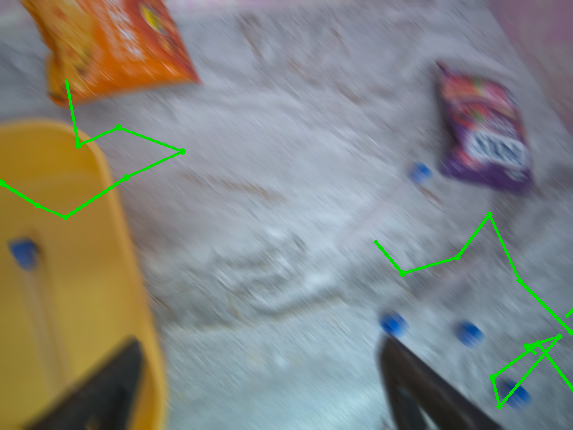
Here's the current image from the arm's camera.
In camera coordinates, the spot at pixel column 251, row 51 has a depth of 12.3 in.
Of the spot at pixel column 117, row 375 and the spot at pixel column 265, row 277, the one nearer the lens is the spot at pixel column 117, row 375.
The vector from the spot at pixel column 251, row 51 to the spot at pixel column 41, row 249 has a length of 12.3 in.
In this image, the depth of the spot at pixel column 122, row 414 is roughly 3.0 in.
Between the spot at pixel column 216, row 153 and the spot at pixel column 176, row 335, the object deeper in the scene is the spot at pixel column 216, row 153.
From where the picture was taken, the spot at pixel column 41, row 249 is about 7.5 in away.
